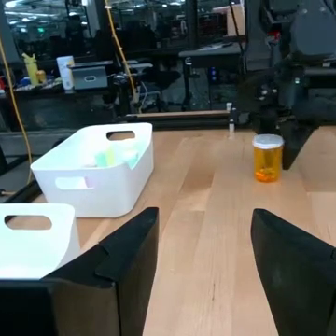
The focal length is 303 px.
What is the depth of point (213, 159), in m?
0.594
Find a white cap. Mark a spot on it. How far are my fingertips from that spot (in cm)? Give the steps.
Where the fingertips would meet: pixel (208, 223), depth ≈ 11.0 cm
White cap: pixel (268, 142), depth ≈ 47.1 cm
Ahead = object depth - fingertip depth = 47.1 - 11.0 = 36.1 cm
Right of the fingertips ≈ 12.7 cm
Down from the fingertips ≈ -6.4 cm
Straight-line distance = sqrt(ahead^2 + right^2 + down^2) = sqrt(36.1^2 + 12.7^2 + (-6.4)^2) = 38.8 cm
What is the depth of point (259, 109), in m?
0.460
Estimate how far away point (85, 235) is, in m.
0.403
